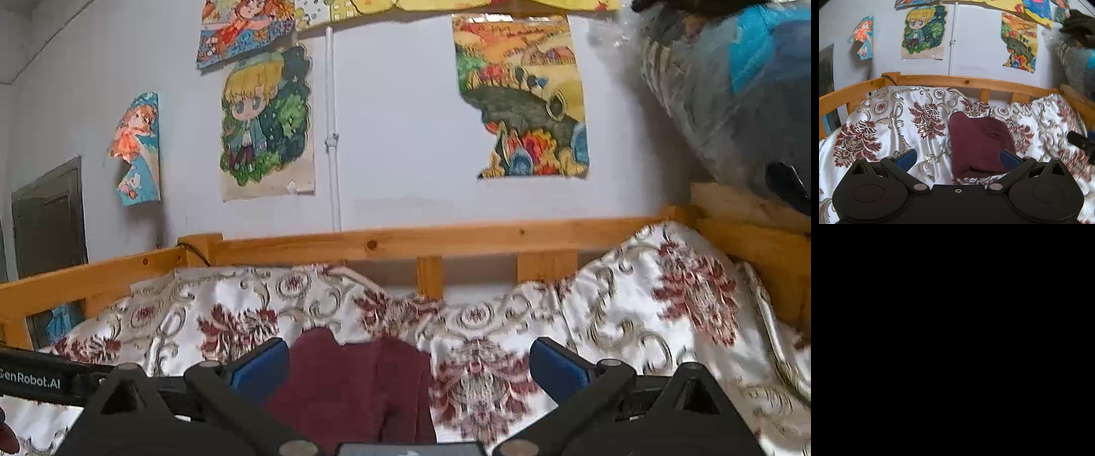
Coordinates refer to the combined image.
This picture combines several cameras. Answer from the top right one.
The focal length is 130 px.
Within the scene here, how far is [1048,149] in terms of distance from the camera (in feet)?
1.325

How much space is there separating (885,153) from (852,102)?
0.281 m

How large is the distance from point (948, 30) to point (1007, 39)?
35.7cm

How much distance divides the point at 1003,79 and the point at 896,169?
771 millimetres

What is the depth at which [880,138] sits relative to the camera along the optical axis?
0.311 m

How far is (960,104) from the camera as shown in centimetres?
63.7

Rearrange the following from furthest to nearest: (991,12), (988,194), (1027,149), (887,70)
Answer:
(887,70) > (991,12) > (1027,149) > (988,194)

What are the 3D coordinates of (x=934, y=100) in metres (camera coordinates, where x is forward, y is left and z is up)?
(0.567, 0.108, 0.085)

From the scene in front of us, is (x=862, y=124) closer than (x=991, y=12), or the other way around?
(x=862, y=124)

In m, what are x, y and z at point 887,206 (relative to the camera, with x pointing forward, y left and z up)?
(0.040, 0.031, -0.038)

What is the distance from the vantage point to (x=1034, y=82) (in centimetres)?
72.7

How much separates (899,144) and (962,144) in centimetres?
17.5

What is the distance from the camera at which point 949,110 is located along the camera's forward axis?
0.590 m

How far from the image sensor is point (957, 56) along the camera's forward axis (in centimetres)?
67.6

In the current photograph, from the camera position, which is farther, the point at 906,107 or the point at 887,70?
the point at 887,70

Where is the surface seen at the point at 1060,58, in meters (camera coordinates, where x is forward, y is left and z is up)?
(0.552, -0.644, 0.382)

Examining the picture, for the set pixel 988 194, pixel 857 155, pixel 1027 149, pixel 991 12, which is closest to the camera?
pixel 988 194

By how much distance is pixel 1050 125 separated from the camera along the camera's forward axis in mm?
499

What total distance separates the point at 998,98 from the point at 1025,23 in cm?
54.7

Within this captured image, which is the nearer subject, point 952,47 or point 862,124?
point 862,124

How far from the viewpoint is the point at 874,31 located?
1.865ft

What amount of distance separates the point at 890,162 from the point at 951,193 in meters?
0.054

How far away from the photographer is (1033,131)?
1.596ft
